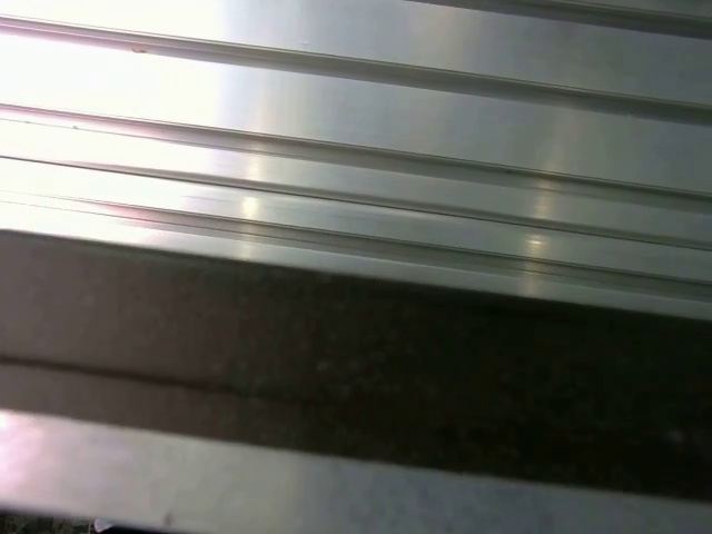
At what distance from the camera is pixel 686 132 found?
20.0cm

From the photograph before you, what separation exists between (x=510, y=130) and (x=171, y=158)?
16.0cm

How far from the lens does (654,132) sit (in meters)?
0.200

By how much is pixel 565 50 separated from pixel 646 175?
0.225ft

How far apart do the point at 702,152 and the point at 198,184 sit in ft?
0.782

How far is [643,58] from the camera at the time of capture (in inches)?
7.85

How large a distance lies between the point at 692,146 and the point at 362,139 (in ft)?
0.500

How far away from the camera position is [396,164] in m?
0.207

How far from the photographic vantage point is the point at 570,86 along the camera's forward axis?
0.656 feet

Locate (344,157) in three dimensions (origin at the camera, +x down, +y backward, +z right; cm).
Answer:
(-5.6, -20.8, -0.4)

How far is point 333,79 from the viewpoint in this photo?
0.204 meters

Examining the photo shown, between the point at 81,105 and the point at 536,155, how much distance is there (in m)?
0.216

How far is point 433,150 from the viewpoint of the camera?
0.205 meters

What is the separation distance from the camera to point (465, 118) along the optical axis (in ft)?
0.669

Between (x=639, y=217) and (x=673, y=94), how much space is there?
0.187 feet

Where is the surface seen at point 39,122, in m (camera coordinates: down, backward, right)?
(-0.074, -0.210, -0.152)

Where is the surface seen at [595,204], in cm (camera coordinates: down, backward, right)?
(-3.4, -20.8, 11.5)

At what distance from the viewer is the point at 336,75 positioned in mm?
204
